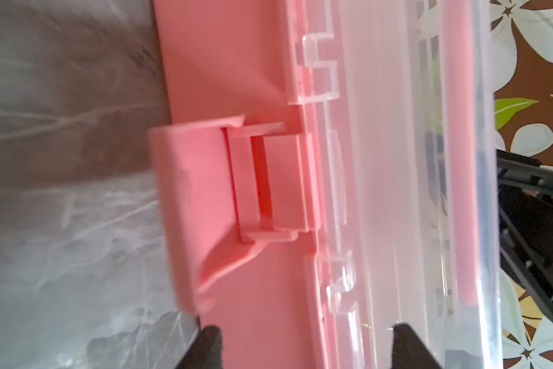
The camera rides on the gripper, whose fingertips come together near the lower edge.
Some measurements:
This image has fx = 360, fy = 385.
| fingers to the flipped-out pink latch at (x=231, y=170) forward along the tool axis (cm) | 4.6 |
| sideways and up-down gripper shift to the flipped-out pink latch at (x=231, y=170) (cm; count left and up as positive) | [2.4, 2.4] |
